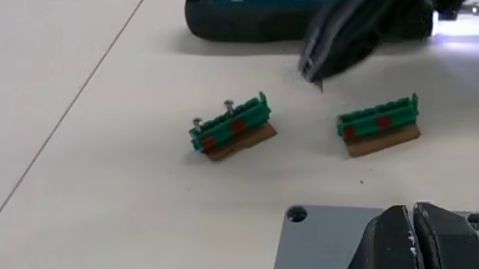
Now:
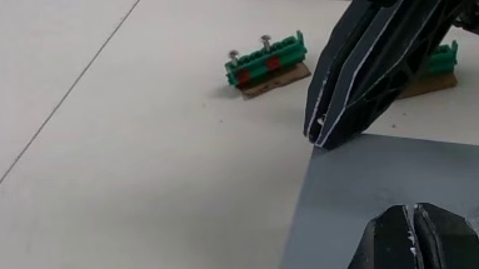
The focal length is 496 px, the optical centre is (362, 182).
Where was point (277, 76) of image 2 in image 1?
[242, 139]
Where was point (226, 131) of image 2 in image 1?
[195, 199]
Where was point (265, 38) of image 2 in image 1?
[228, 103]
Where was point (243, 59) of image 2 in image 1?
[207, 125]
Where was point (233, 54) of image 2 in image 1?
[196, 121]
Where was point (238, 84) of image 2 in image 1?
[203, 149]
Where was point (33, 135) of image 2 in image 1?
out of view
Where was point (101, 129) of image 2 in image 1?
[66, 205]
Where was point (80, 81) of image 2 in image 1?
[41, 155]
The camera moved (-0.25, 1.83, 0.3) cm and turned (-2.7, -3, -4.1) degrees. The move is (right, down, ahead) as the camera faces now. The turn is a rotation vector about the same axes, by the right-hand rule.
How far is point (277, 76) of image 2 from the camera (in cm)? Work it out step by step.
Same point in image 1: (242, 139)
Lens distortion: small
Without the rotation = (242, 139) rotated by (2.7, 3, 4.1) degrees = (273, 108)
Shift in y = 108 - 76 = 32 px
Pixels from centre = 108 - 182 = -74 px
Depth = (focal length × move down - pixels from centre × move ahead) / shift = (496 × 1.83 - (-74) × 0.3) / 32 = (907.68 - (-22.2)) / 32 = 929.88 / 32 = 29.1 cm
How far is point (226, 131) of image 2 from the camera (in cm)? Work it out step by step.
Same point in image 1: (195, 199)
Lens distortion: small
Without the rotation = (195, 199) rotated by (2.7, 3, 4.1) degrees = (223, 165)
Shift in y = 165 - 131 = 34 px
Pixels from centre = 165 - 182 = -17 px
Depth = (focal length × move down - pixels from centre × move ahead) / shift = (496 × 1.83 - (-17) × 0.3) / 34 = (907.68 - (-5.1)) / 34 = 912.78 / 34 = 26.8 cm
